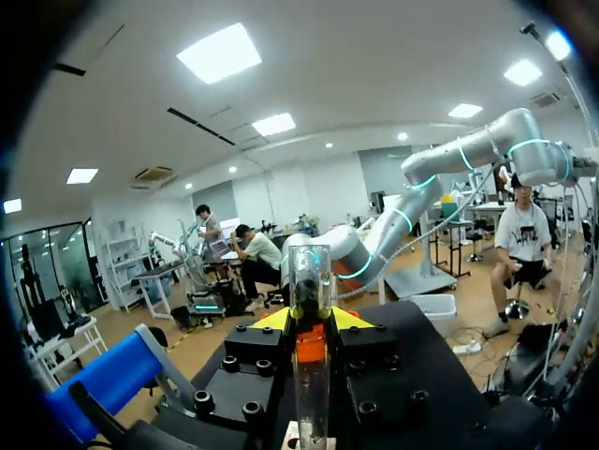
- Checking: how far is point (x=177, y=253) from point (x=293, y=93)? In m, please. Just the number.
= 2.59
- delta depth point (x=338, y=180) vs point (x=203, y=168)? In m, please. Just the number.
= 1.46
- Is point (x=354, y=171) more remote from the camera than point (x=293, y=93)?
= Yep.
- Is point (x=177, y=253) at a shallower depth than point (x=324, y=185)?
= Yep.
